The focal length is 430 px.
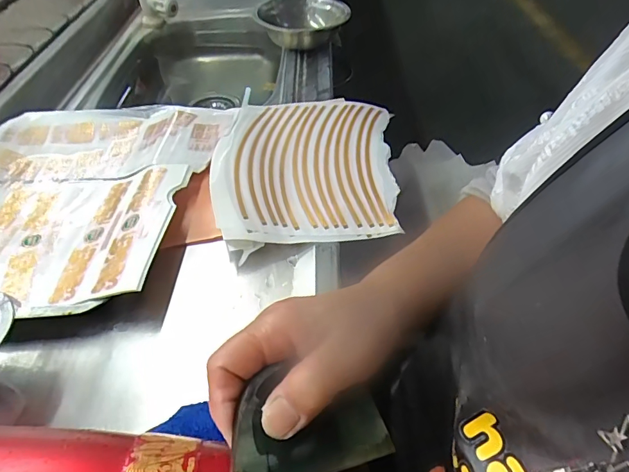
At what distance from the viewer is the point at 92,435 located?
210 mm

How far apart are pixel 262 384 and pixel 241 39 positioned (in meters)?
0.95

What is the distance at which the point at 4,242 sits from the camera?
46.9 centimetres

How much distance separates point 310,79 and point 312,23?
19.6 centimetres

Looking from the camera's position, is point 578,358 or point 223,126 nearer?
point 578,358

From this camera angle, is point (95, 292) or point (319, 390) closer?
point (319, 390)

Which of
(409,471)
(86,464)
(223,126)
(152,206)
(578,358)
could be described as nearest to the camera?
(578,358)

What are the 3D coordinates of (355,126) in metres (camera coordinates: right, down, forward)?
(0.053, -0.141, 0.547)

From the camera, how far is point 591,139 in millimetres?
214

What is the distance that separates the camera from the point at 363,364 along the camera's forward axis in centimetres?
21.3

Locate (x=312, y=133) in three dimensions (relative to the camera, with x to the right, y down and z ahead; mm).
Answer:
(-3, -130, 537)

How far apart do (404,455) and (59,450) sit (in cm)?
24.7

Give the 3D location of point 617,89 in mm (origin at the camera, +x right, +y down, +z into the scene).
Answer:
(144, -70, 203)

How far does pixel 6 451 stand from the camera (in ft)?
0.64

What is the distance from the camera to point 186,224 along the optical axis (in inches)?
18.04

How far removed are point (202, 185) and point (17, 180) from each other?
0.25 meters

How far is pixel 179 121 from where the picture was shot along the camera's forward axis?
566 mm

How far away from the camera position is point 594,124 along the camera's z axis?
0.21 meters

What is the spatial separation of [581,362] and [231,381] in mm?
148

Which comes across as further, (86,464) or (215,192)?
(215,192)

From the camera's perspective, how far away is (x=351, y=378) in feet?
0.68

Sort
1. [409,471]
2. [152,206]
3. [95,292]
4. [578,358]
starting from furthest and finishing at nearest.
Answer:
1. [152,206]
2. [95,292]
3. [409,471]
4. [578,358]

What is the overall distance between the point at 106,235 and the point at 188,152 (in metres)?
0.14
